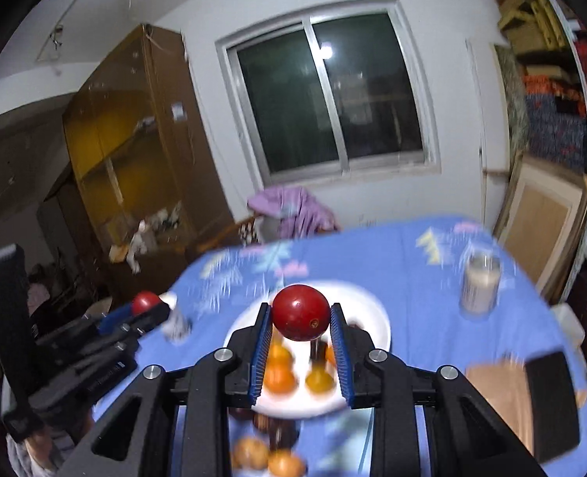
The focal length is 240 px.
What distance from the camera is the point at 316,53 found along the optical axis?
1155 mm

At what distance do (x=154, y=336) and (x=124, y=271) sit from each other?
1.270 metres

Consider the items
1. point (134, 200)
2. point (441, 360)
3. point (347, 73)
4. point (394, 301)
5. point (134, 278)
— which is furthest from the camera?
point (134, 200)

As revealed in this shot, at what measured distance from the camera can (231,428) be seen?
0.797 ft

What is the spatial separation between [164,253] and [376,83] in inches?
62.25

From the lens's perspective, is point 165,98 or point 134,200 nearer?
point 165,98

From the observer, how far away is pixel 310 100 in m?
1.334

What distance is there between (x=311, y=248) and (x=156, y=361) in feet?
1.537

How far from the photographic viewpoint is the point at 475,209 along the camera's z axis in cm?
120.2

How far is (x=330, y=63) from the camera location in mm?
1181

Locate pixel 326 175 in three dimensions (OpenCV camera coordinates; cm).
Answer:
(21.3, -40.4, 150.8)

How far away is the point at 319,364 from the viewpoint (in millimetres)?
286

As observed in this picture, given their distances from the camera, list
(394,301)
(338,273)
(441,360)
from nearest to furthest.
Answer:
(441,360) < (394,301) < (338,273)

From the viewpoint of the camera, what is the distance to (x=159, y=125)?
3.325 feet

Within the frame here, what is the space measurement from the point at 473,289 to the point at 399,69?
4.657 ft

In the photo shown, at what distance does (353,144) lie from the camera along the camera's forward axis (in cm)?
138.7

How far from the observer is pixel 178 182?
1.168 meters

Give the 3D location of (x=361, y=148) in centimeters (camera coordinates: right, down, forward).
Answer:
(41.9, -56.4, 138.6)

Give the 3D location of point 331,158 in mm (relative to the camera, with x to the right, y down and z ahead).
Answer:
(244, -517, 1477)

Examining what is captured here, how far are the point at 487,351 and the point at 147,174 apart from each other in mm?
1973

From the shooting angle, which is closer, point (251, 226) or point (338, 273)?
point (338, 273)

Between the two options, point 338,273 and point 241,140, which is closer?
point 338,273

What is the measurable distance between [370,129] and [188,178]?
111.5 centimetres
